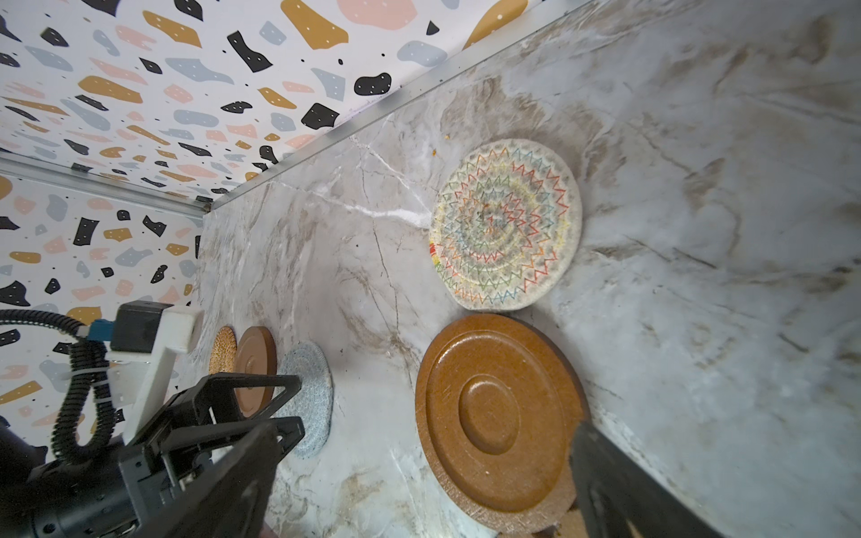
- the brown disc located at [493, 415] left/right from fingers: right: 4.3 cm
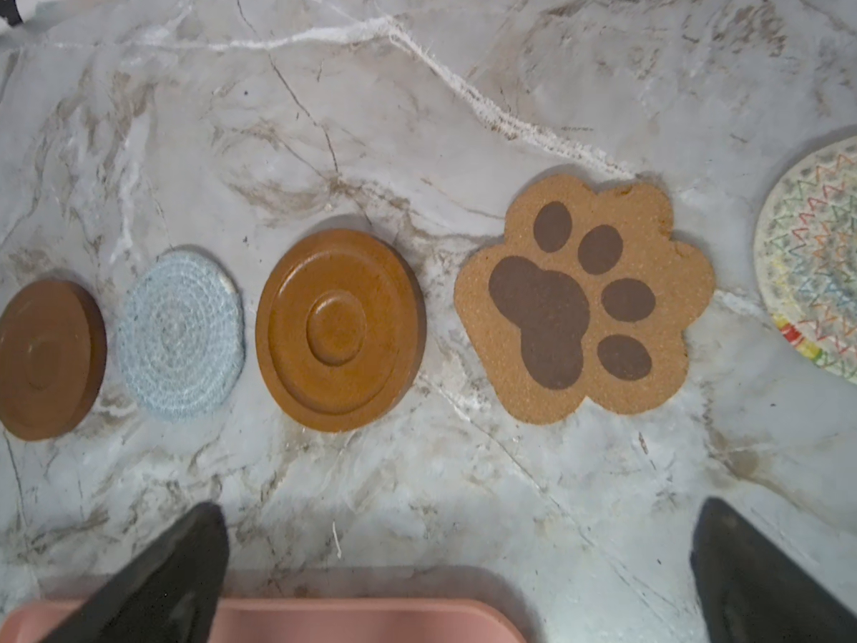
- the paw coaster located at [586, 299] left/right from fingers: right: 6.6 cm
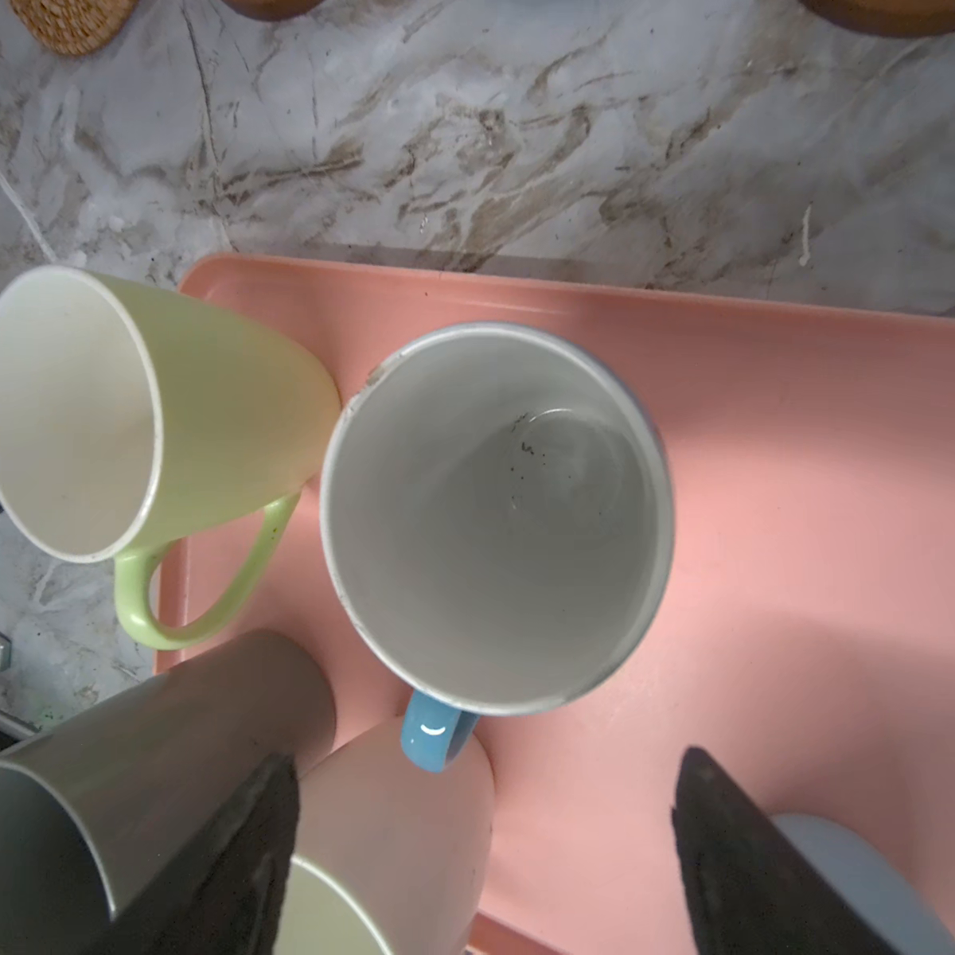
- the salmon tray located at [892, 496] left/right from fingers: right: 13.7 cm
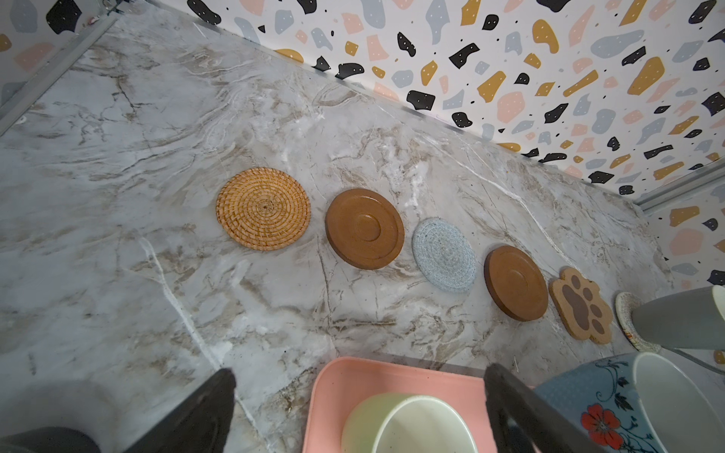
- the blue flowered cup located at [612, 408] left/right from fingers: right: 18.1 cm
